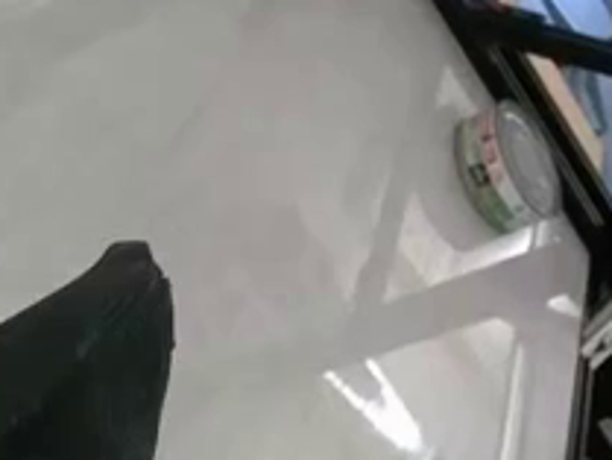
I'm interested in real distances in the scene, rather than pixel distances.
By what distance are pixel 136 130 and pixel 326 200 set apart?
132mm

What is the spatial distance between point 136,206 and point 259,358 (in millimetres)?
86

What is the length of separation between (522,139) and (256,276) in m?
0.313

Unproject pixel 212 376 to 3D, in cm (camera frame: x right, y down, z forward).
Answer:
(-3.7, 5.8, 39.0)

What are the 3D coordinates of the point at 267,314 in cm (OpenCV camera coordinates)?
(-1.7, 3.7, 43.3)

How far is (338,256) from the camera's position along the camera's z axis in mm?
492

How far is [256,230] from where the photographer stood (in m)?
0.445

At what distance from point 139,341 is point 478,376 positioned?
49.7 cm

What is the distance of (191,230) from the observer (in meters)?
0.410

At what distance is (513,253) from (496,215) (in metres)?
0.041

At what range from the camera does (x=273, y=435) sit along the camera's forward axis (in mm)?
407

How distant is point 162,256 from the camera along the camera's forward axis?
15.39 inches

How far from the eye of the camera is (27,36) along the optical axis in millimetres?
370

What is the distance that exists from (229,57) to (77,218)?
150 mm

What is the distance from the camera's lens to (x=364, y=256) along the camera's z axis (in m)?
0.513

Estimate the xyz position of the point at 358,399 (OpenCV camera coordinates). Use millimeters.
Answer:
(26, 80, 464)

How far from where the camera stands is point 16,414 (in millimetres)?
70

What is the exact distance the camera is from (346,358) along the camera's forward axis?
1.538 ft
